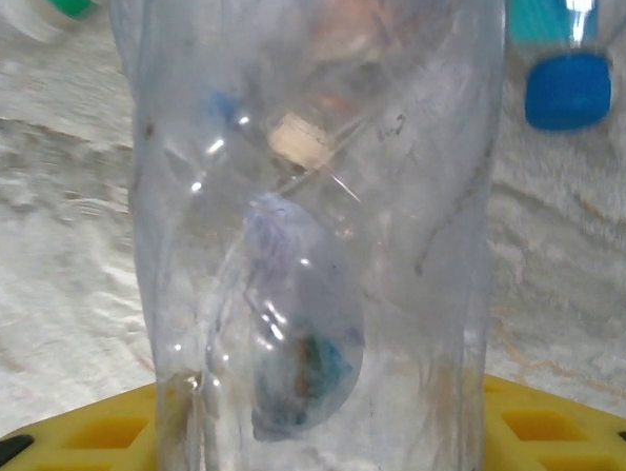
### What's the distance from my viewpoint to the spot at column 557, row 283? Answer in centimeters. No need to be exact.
18 cm.

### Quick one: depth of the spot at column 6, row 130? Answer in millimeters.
279 mm.

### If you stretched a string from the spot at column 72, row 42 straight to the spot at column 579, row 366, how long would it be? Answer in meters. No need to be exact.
0.35 m.

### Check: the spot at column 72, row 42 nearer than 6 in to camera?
No.

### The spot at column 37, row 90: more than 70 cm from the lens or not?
No.

